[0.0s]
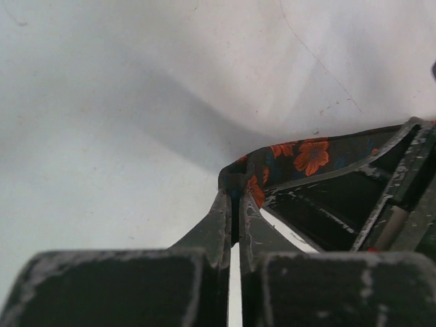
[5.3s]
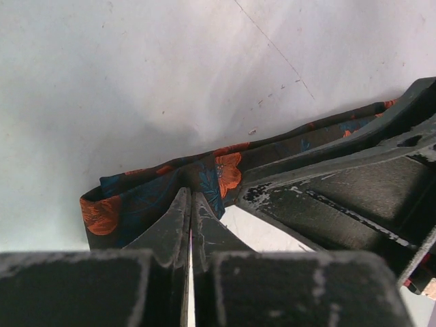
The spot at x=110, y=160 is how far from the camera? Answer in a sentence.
That's 5.7 inches.
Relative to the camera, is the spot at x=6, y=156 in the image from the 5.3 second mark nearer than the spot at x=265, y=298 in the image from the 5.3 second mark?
no
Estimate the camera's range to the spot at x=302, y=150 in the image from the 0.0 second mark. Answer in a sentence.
The depth is 9.7 inches.
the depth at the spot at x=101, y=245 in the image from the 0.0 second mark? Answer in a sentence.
It's 7.3 inches away.
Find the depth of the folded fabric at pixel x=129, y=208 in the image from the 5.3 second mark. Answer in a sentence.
The folded fabric at pixel x=129, y=208 in the image from the 5.3 second mark sits about 5.2 inches away.
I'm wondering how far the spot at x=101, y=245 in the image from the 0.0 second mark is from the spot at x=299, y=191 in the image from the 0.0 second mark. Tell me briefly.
Looks like 5.2 inches.
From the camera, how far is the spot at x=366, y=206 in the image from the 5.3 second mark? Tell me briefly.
Close to 5.6 inches.
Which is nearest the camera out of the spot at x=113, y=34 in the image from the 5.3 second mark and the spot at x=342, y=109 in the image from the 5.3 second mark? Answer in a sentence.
The spot at x=113, y=34 in the image from the 5.3 second mark is closer to the camera.
